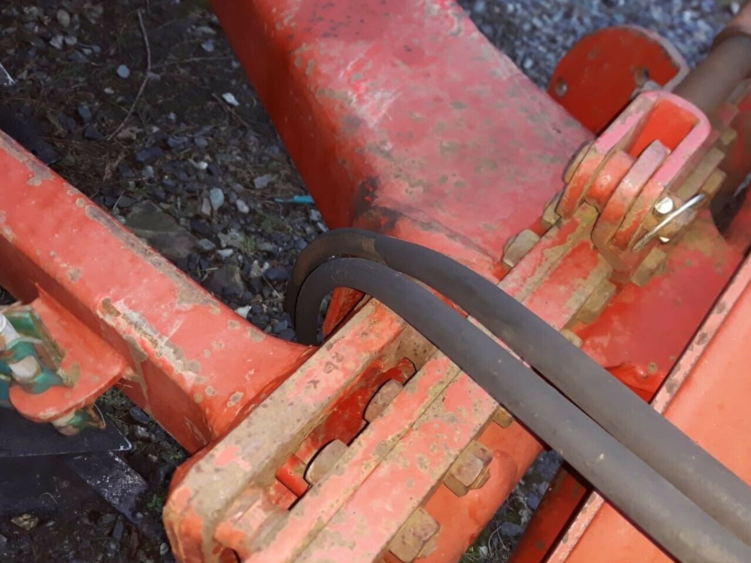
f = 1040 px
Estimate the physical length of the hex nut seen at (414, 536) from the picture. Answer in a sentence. End to end, the hex nut seen at (414, 536) spans about 1.3 in.
